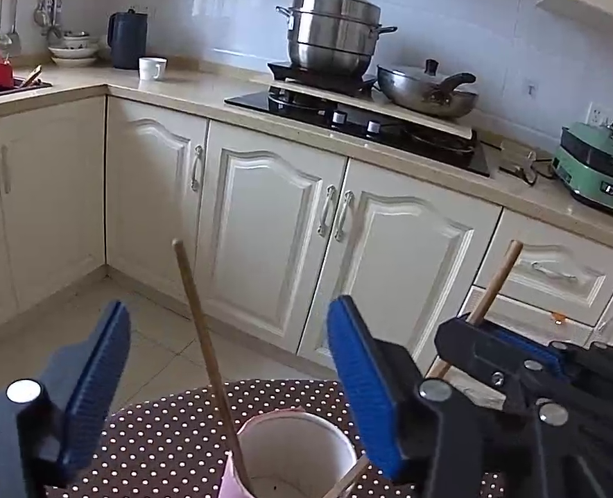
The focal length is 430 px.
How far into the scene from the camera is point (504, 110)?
137.1cm

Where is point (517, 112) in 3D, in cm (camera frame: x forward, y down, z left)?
(135.6, -45.5, -78.5)

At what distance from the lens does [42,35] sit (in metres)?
1.545

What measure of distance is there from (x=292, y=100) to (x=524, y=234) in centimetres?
77.1

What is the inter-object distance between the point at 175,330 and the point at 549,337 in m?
1.190

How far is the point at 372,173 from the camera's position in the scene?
1.028m

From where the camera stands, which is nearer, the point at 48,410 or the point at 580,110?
the point at 48,410

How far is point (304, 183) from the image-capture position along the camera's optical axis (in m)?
1.098

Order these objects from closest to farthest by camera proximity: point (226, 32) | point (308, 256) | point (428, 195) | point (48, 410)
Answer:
point (48, 410)
point (428, 195)
point (308, 256)
point (226, 32)

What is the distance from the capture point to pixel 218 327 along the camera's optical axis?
1418 mm

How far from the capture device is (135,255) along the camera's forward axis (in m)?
1.456

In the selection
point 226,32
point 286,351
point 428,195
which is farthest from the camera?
point 226,32

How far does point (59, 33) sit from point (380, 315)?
1850mm

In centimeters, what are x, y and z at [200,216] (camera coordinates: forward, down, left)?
(127.0, -9.9, 32.3)

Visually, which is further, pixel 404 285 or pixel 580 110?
pixel 580 110

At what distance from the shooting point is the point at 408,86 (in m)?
1.095

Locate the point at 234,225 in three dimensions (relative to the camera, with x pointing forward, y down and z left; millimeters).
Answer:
(1230, -67, 210)

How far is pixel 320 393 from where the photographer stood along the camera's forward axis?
422 mm

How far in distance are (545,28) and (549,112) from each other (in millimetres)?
302

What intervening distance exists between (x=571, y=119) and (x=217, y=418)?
59.78 inches

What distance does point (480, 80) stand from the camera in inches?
53.75

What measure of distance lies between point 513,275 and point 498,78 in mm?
755

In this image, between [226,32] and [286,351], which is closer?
[286,351]
